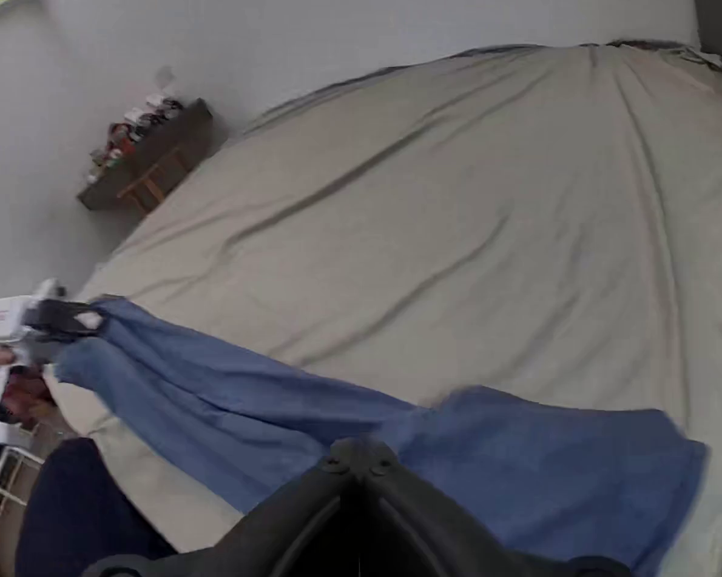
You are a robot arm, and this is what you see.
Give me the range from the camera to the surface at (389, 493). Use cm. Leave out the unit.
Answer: 7.1
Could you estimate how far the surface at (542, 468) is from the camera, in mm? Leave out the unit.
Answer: 200
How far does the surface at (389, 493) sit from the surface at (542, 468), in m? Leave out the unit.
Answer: 0.194
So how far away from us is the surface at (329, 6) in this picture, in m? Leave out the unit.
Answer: 1.052
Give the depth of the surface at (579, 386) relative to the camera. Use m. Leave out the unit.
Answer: 0.234
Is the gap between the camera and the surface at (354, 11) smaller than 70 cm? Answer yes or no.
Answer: no
